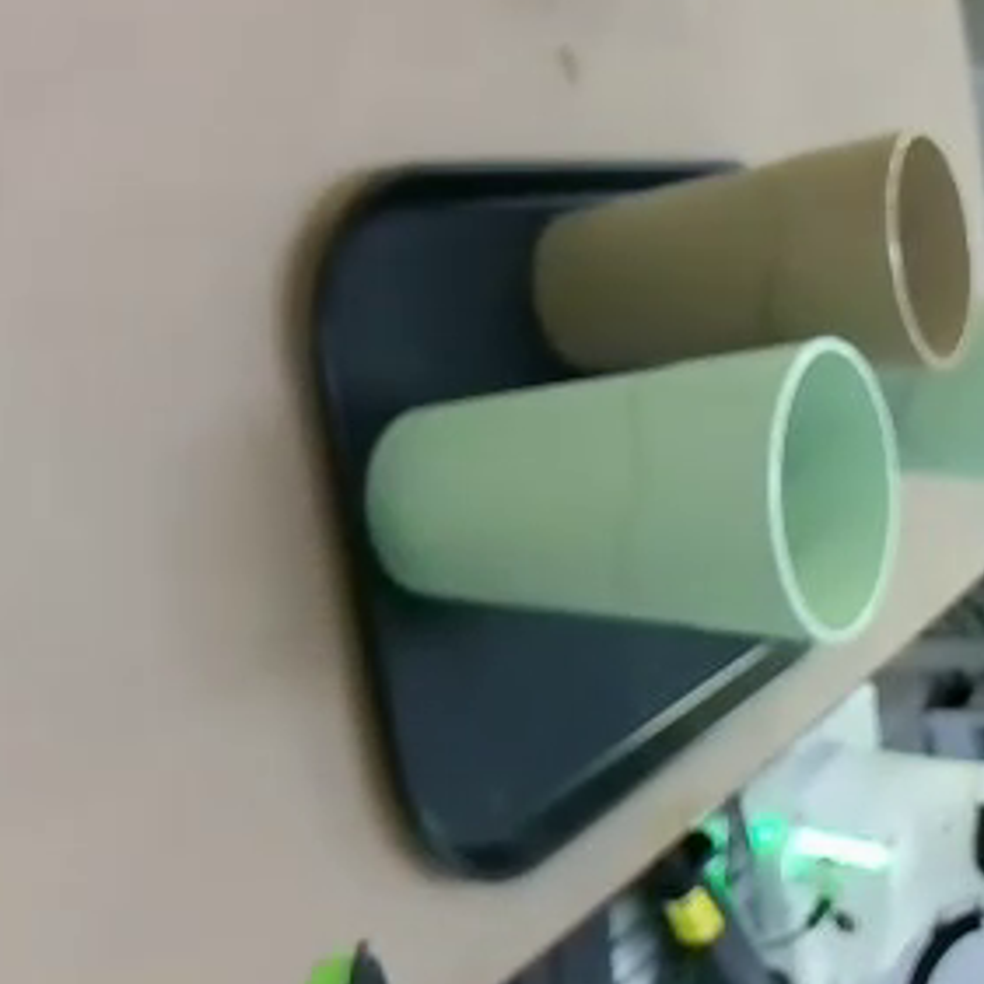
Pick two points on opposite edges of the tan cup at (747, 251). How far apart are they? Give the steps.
Real size ≈ 17.2 cm
Edge pixels: (537, 254), (974, 249)
Size in the image = √((974 - 537)² + (254 - 249)²) = 437 px
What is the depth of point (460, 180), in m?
0.456
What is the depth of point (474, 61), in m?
0.480
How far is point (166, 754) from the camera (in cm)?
35.4
